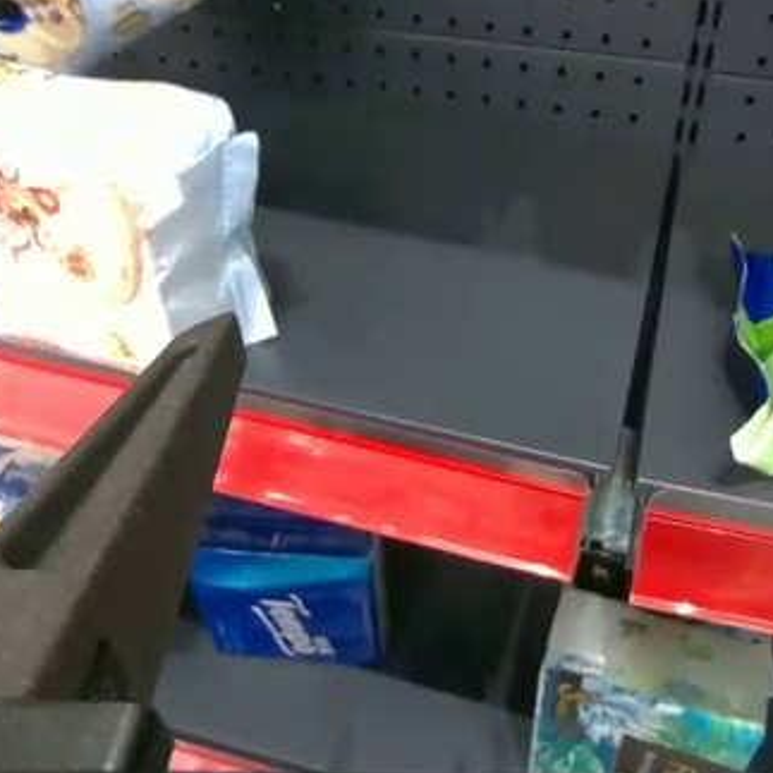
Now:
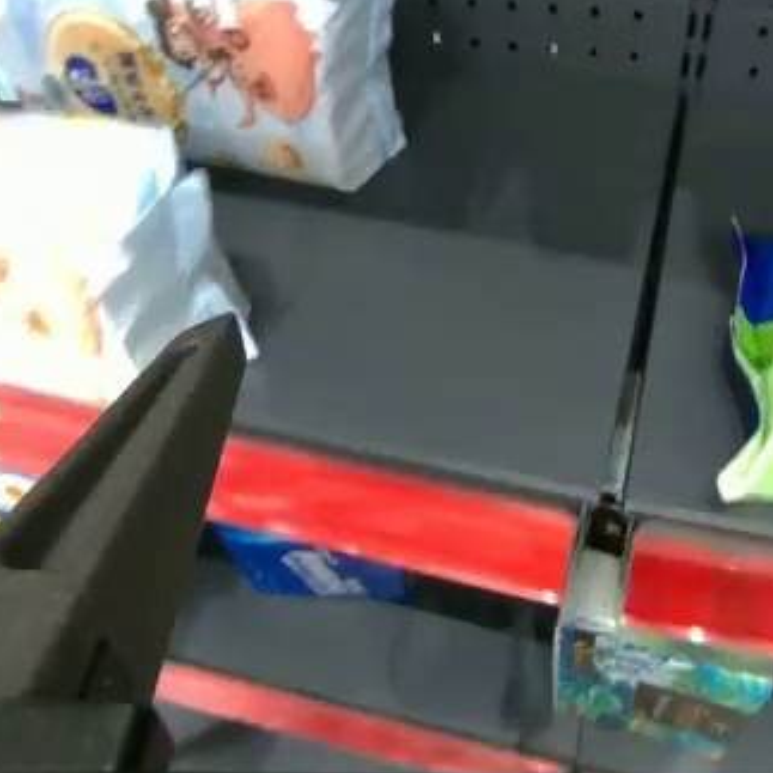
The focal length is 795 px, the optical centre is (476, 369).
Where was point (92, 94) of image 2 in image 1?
hidden
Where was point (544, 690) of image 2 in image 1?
[518, 760]
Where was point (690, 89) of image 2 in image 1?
[683, 152]
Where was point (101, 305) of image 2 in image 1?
[147, 241]
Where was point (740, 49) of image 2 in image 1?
[731, 116]
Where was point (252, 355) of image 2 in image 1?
[267, 339]
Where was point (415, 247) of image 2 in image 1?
[429, 257]
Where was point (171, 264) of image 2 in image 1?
[215, 216]
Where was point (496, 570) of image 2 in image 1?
[505, 543]
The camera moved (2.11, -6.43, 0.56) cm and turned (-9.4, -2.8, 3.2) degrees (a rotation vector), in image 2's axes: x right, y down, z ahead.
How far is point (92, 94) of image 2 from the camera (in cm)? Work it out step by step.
Same point in image 1: hidden, so can't triangulate
Depth ~ 41.6 cm
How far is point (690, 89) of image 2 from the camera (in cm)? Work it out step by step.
Same point in image 1: (683, 152)
Lens distortion: small
Corrected for the turn = (683, 152) rotated by (9.4, 2.8, -3.2) degrees = (722, -14)
Disparity in y = -14 - 89 = -103 px
Pixels from centre = -14 - 369 = -383 px
Depth = (focal length * move down - pixels from centre * move ahead) / disparity = (795 * (-6.43) - (-383) * 0.56) / (-103) = (-5111.85 - (-214.48)) / (-103) = -4897.37 / (-103) = 47.5 cm
